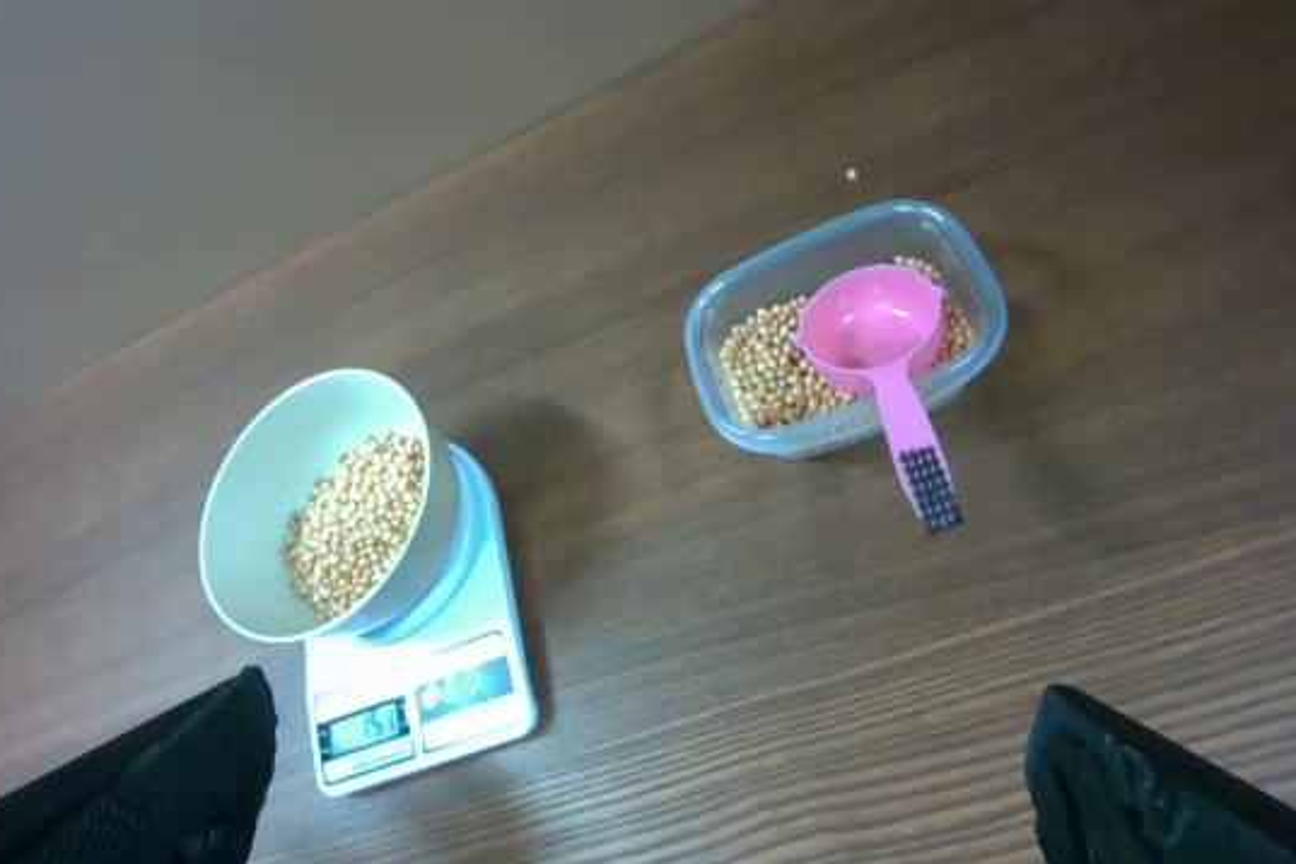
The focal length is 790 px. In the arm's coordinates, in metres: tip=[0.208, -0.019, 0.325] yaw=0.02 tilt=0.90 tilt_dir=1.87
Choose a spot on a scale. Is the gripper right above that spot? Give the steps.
Scale: at (423, 701)
Where the gripper would land: (884, 772)
Error right in the image ≈ -0.266 m
Error up in the image ≈ 0.039 m
Image right, in the arm's axes = (cos(yaw), sin(yaw)) = (cos(0.02), sin(0.02)) = (1.000, 0.020)
Image up, in the arm's axes = (-sin(yaw), cos(yaw)) = (-0.020, 1.000)
Move = error right × image right + error up × image up = -0.266 × (1.000, 0.020) + 0.039 × (-0.020, 1.000) = (-0.267, 0.034) m
Goal = tip + move = (0.208, -0.019) + (-0.267, 0.034) = (-0.059, 0.015) m
Distance to move = √((-0.267)² + 0.034²) = 0.269 m
Lined up (within 0.02 m)? 0.269 ≥ 0.02, so no
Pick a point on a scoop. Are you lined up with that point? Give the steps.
Scoop: at (872, 336)
Where the gripper would land: (884, 772)
Error right in the image ≈ 0.021 m
Error up in the image ≈ 0.213 m
Image right, in the arm's axes = (cos(yaw), sin(yaw)) = (cos(0.02), sin(0.02)) = (1.000, 0.020)
Image up, in the arm's axes = (-sin(yaw), cos(yaw)) = (-0.020, 1.000)
Move = error right × image right + error up × image up = 0.021 × (1.000, 0.020) + 0.213 × (-0.020, 1.000) = (0.017, 0.213) m
Goal = tip + move = (0.208, -0.019) + (0.017, 0.213) = (0.225, 0.194) m
Distance to move = √(0.017² + 0.213²) = 0.214 m
Lined up (within 0.02 m)? 0.214 ≥ 0.02, so no
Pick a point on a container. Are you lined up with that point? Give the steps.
Container: at (898, 228)
Where the gripper would land: (884, 772)
Error right in the image ≈ 0.044 m
Error up in the image ≈ 0.277 m
Image right, in the arm's axes = (cos(yaw), sin(yaw)) = (cos(0.02), sin(0.02)) = (1.000, 0.020)
Image up, in the arm's axes = (-sin(yaw), cos(yaw)) = (-0.020, 1.000)
Move = error right × image right + error up × image up = 0.044 × (1.000, 0.020) + 0.277 × (-0.020, 1.000) = (0.038, 0.278) m
Goal = tip + move = (0.208, -0.019) + (0.038, 0.278) = (0.246, 0.259) m
Distance to move = √(0.038² + 0.278²) = 0.281 m
Lined up (within 0.02 m)? 0.281 ≥ 0.02, so no
